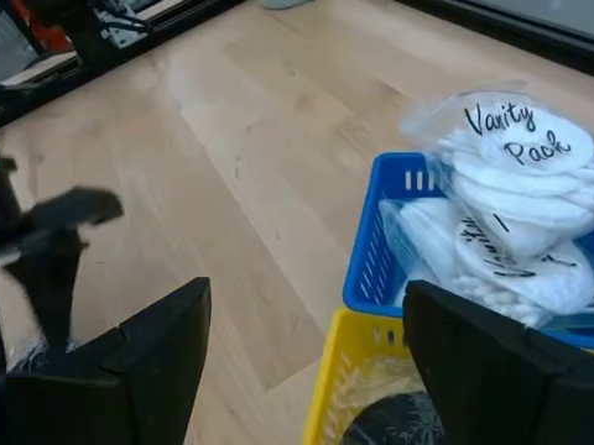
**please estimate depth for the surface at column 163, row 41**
60 cm, roughly.

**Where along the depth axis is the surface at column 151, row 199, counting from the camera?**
Roughly 37 cm.

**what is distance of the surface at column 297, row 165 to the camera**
The surface at column 297, row 165 sits about 36 cm away.

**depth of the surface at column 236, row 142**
40 cm from the camera.

